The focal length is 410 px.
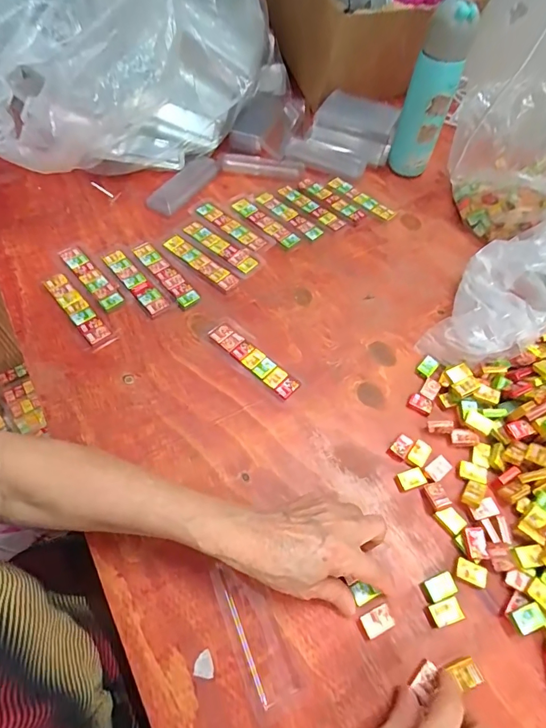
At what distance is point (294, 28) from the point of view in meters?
0.72

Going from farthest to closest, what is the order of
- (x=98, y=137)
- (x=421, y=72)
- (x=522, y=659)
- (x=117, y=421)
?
1. (x=421, y=72)
2. (x=98, y=137)
3. (x=117, y=421)
4. (x=522, y=659)

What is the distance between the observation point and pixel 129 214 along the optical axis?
1.936ft

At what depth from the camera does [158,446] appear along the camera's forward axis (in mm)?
410

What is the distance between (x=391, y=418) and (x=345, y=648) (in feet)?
0.71

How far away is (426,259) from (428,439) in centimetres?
27.7

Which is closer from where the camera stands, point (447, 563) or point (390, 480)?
point (447, 563)

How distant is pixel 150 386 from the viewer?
0.45m

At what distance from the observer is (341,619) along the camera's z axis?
0.34 meters

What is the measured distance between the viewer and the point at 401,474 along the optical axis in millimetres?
401

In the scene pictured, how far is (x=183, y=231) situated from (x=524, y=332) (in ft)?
1.44

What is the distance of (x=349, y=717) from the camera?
1.003 ft

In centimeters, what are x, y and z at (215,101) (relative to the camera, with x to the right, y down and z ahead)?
(-8.6, -39.5, 61.7)

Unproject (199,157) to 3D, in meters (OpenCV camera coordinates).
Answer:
(-0.116, -0.325, 0.643)

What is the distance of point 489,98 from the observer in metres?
0.51

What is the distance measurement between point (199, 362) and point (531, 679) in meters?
0.41

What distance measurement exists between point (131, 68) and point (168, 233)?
0.620 ft

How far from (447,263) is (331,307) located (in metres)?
0.19

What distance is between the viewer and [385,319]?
1.680 feet

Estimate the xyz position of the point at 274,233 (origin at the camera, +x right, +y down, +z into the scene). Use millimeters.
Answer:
(2, -184, 578)

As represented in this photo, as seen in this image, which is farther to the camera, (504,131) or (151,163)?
(151,163)

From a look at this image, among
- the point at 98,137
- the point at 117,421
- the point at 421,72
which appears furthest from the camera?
the point at 421,72

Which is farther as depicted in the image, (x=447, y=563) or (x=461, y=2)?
(x=461, y=2)
